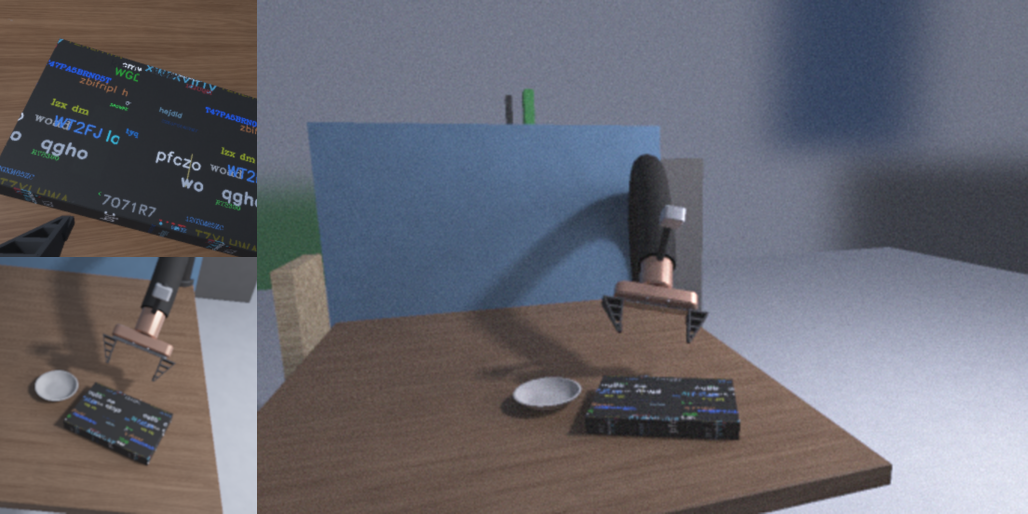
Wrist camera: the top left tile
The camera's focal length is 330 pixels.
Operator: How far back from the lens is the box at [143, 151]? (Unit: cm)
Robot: Depth: 25.6cm.
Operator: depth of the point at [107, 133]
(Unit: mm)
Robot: Estimated at 261mm.
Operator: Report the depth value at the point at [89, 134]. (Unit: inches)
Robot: Estimated at 10.2in.
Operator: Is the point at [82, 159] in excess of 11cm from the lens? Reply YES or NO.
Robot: YES
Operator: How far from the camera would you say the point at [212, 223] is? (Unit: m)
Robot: The camera is 0.230m from the point at [212, 223].
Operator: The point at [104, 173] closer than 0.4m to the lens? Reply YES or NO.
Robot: YES
